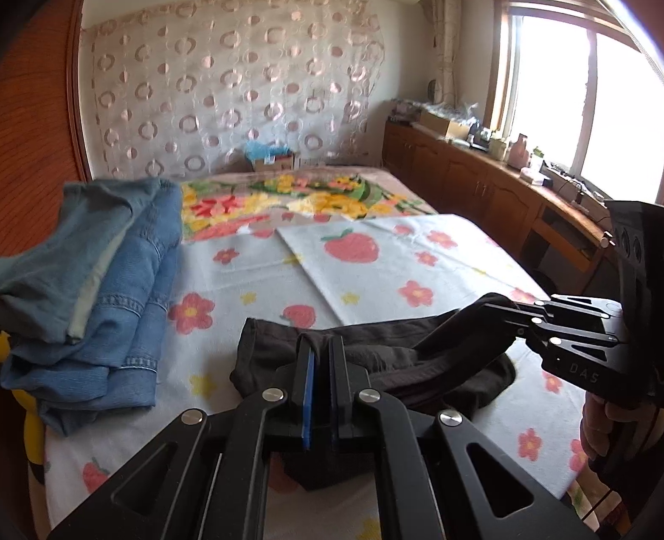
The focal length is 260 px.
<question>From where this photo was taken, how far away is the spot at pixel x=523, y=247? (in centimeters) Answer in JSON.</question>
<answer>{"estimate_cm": 114.1}</answer>
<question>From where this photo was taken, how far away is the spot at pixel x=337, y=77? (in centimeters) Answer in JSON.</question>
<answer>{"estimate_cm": 155.7}</answer>
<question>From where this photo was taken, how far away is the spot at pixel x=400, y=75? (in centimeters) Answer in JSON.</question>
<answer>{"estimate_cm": 167.5}</answer>
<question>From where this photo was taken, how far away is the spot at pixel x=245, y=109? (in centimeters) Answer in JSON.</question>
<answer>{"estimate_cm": 152.1}</answer>
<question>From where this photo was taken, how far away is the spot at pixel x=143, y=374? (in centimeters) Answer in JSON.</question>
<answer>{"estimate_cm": 15.5}</answer>
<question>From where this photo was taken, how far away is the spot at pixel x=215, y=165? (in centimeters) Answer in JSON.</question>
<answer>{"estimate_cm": 167.5}</answer>
